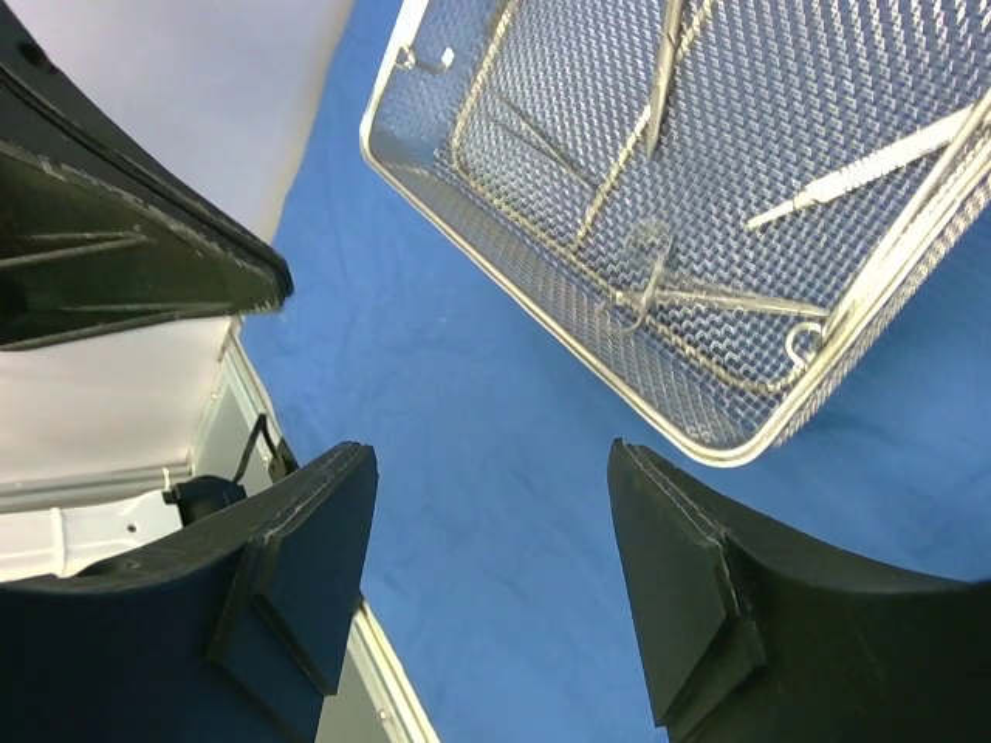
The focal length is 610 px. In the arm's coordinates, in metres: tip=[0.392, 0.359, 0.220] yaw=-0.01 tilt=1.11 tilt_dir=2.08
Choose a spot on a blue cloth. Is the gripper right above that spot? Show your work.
Blue cloth: pixel (397, 352)
Where the gripper would land: (784, 416)
Gap right in the image ~ -0.310 m
Gap up in the image ~ 0.040 m
Image right, in the arm's axes = (cos(yaw), sin(yaw)) = (cos(-0.01), sin(-0.01)) = (1.000, -0.010)
Image up, in the arm's axes = (-sin(yaw), cos(yaw)) = (0.010, 1.000)
Move = gap right * image right + gap up * image up = -0.310 * (1.000, -0.010) + 0.040 * (0.010, 1.000) = (-0.310, 0.043) m
Target = tip + move = (0.392, 0.359) + (-0.310, 0.043) = (0.082, 0.402) m
Length of the move = sqrt((-0.310)**2 + 0.043**2) = 0.313 m
Lined up (within 0.02 m)? 0.313 >= 0.02, so no
